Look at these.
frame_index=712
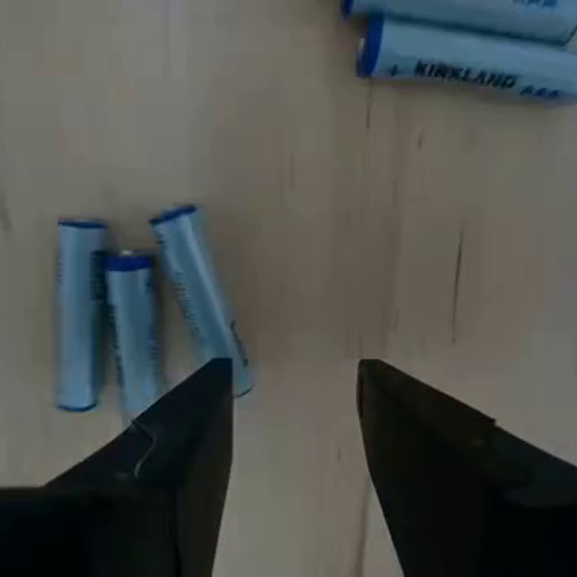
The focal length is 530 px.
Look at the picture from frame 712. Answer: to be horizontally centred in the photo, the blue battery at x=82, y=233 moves right.
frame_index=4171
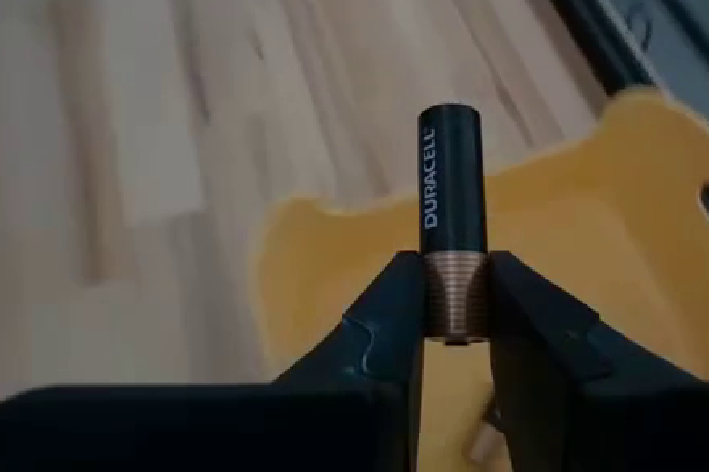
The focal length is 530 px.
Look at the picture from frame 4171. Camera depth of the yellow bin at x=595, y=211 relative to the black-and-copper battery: farther.
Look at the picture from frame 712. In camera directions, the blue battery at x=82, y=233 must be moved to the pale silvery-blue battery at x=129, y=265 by 0.9cm right, 0.7cm down and 0.1cm forward.
